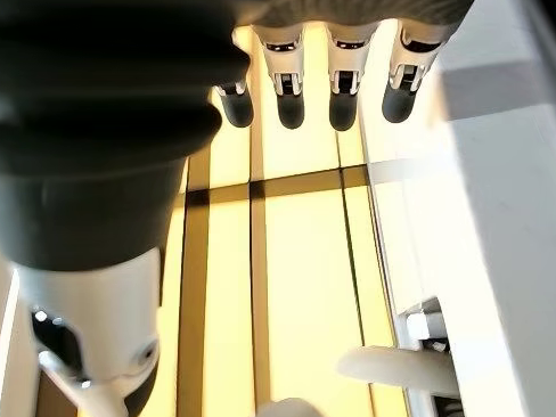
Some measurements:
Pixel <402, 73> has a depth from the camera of 121 mm.
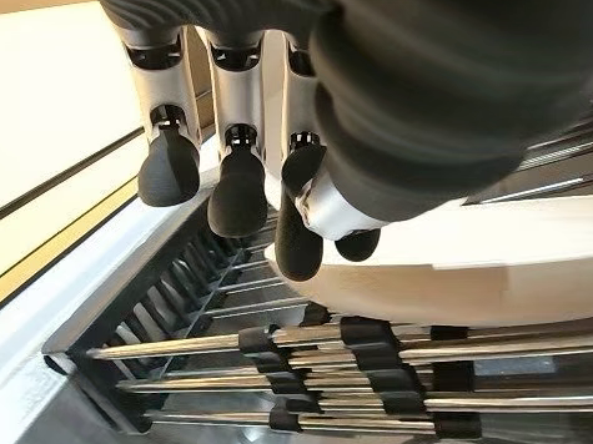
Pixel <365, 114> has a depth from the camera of 62 mm.
